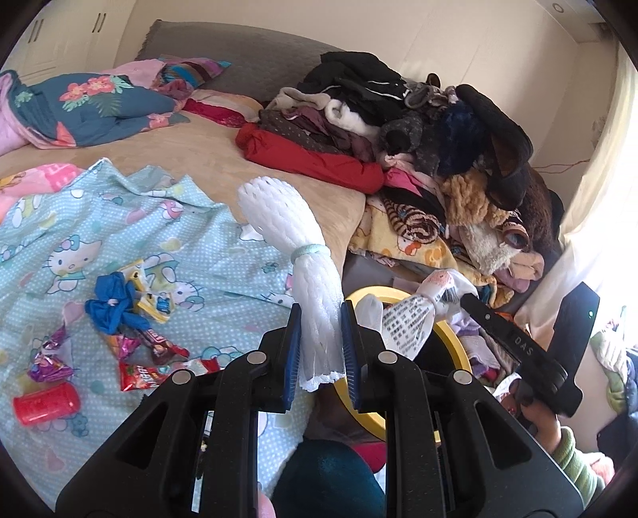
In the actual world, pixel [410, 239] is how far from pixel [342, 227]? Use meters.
roughly 0.355 m
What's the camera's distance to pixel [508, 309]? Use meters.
Pixel [508, 309] sits about 0.826 m away.
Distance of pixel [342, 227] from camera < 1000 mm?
yes
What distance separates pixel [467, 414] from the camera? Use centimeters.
Depth: 4.7 cm.
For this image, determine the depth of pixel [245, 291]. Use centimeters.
It's roughly 30.3 cm from the lens.
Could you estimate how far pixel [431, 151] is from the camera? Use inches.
Looks like 29.0 in.
